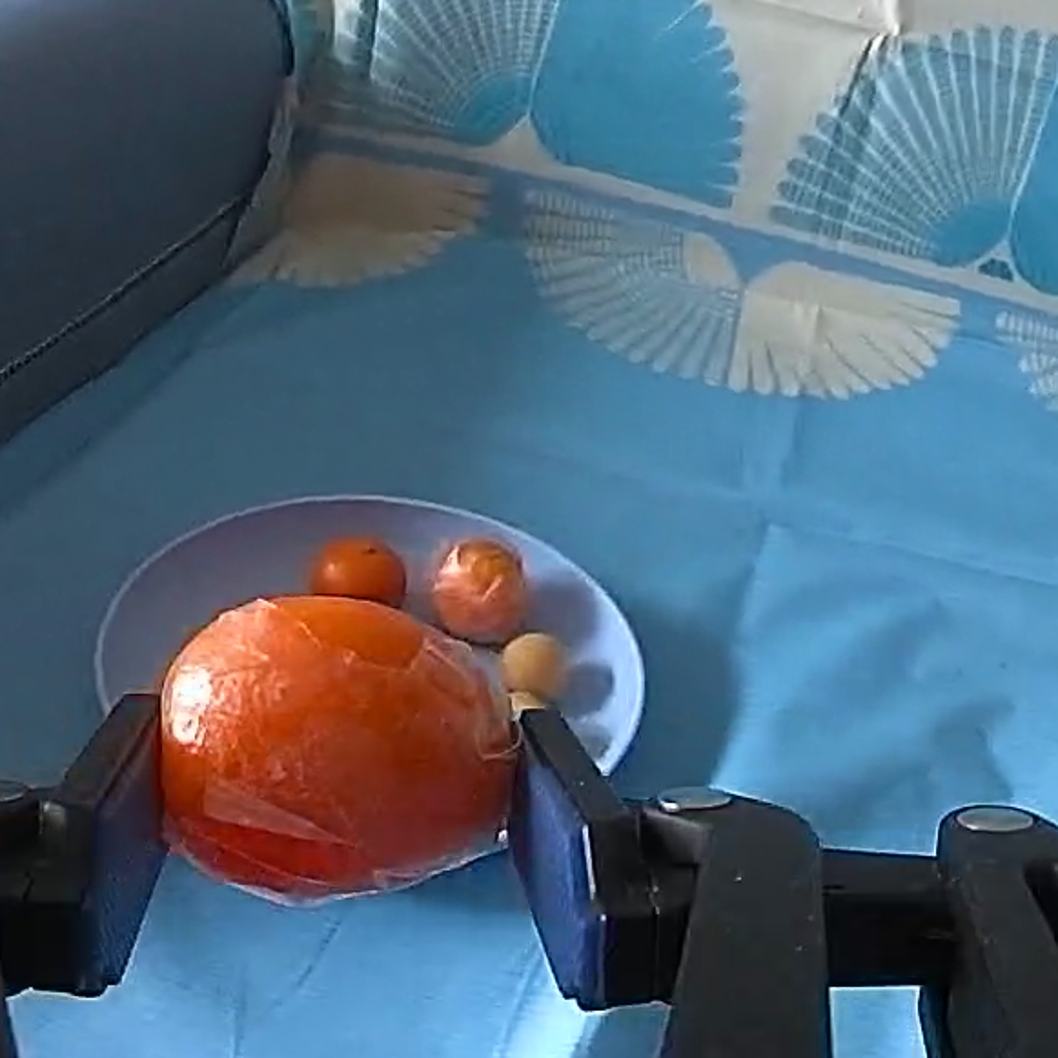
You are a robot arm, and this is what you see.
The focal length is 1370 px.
Between the pale blue plate and the plastic-wrapped orange located at 339,752, what's closest to the camera?
Answer:
The plastic-wrapped orange.
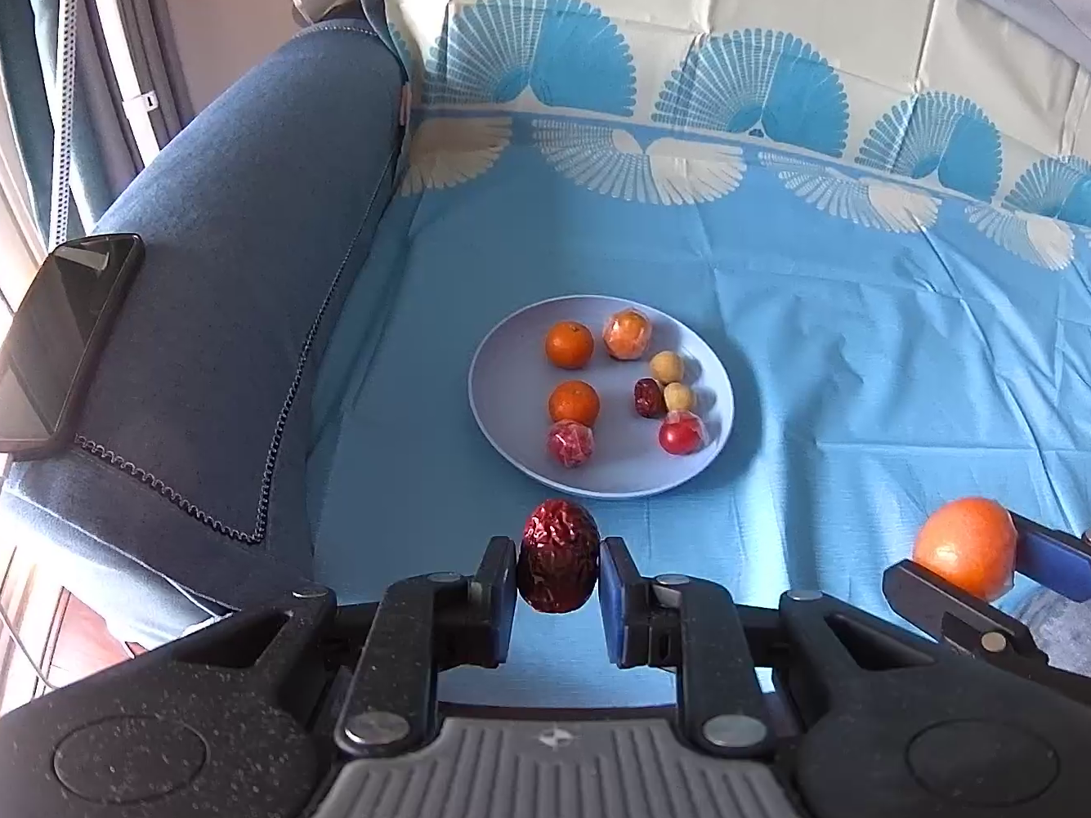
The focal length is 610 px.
Between the dark red fruit located at 561,542 and the plate, what's closest to the camera?
Answer:
The dark red fruit.
